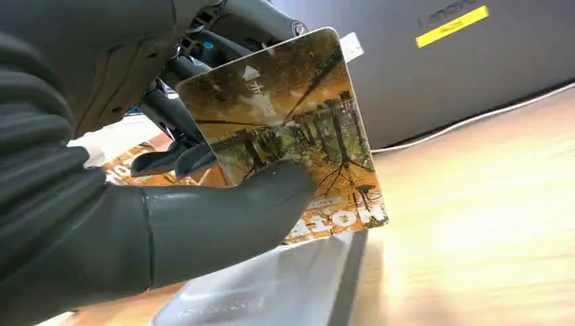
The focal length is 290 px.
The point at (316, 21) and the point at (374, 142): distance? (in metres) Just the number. 0.17
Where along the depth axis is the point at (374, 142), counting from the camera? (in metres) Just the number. 0.38
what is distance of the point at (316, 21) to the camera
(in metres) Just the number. 0.35
